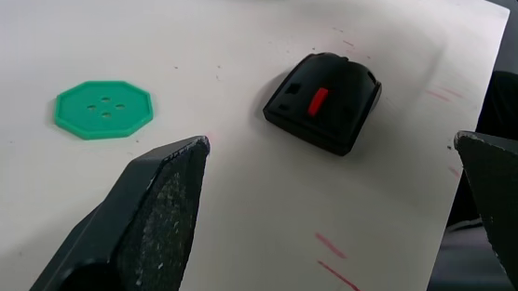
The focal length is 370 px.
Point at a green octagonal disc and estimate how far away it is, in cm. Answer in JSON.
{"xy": [94, 110], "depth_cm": 18.9}
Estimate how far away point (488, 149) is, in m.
0.088
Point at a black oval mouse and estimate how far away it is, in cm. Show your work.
Position in the image: (321, 104)
Endpoints: (286, 78), (365, 119)
Size in pixels = √((365 − 286)² + (119 − 78)²) = 89 px
Real size ≈ 5.7 cm
Depth = focal length × real size / size in pixels = 370 × 5.7 / 89 = 23.7 cm
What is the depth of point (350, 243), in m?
0.169
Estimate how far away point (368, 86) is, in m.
0.251
